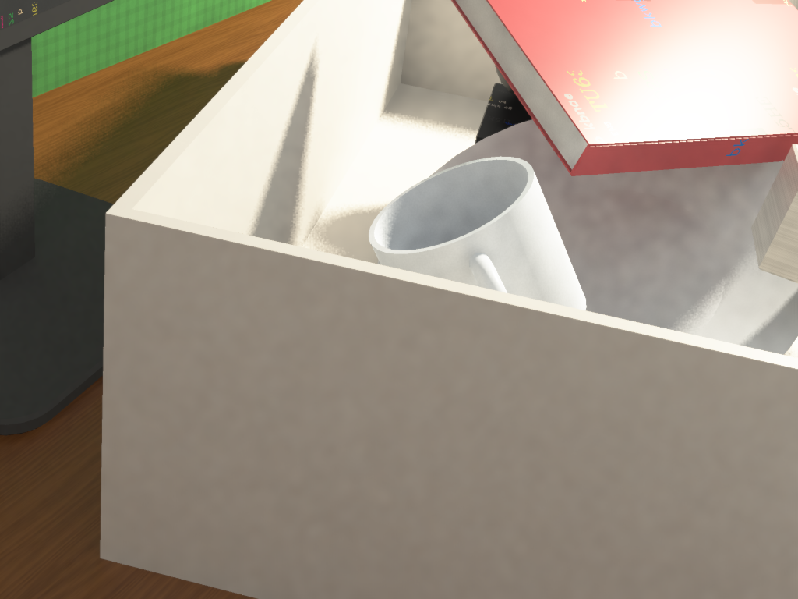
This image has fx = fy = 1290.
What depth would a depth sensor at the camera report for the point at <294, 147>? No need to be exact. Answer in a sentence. Its depth is about 0.72 metres.
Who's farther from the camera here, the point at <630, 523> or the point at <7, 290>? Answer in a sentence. That's the point at <7, 290>.
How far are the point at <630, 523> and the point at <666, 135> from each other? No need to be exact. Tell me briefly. About 0.26 metres.
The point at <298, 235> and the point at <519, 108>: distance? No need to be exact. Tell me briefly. 0.17 metres
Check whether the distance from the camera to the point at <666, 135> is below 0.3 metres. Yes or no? no
